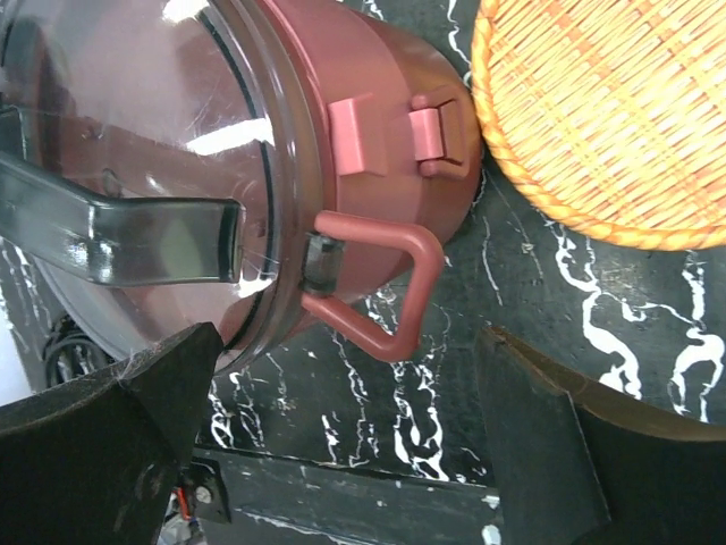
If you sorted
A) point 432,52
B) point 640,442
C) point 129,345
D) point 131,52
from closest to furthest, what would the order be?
point 640,442, point 131,52, point 129,345, point 432,52

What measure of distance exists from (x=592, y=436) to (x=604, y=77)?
0.697 feet

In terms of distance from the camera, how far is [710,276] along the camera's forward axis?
0.238 meters

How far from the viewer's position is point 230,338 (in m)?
0.166

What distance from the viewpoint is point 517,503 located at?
107 millimetres

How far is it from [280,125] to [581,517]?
123 mm

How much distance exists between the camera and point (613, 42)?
0.226m

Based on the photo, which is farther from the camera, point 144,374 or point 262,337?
point 262,337

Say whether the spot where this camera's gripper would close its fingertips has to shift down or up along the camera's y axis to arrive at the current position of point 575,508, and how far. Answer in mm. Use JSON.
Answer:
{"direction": "down", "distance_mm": 19}

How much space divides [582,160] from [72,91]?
0.223 m

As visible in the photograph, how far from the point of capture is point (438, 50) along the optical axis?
278mm

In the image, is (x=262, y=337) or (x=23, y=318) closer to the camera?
(x=262, y=337)

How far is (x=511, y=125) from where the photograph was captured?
25.3 centimetres

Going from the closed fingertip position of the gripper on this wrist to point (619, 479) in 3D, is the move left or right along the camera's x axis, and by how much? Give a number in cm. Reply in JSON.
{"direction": "right", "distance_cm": 4.1}

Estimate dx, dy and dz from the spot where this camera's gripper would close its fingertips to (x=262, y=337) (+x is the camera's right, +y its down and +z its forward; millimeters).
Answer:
(-27, 2, 13)

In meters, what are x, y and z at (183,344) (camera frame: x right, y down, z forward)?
(-0.046, 0.018, 0.125)

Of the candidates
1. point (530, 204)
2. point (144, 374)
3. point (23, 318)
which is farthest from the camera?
point (23, 318)

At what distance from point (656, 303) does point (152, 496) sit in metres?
0.249

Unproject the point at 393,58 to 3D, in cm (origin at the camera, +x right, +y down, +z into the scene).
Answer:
(1.2, -8.5, 19.7)

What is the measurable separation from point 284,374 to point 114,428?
0.324 meters

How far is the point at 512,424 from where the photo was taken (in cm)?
11.0

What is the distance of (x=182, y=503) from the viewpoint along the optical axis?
523mm

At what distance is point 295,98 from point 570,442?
0.390 feet

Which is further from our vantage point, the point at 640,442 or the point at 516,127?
the point at 516,127

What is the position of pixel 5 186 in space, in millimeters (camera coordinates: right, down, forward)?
(-101, -24, 138)

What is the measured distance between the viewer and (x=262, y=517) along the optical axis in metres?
0.475

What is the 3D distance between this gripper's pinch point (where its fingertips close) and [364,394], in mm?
232
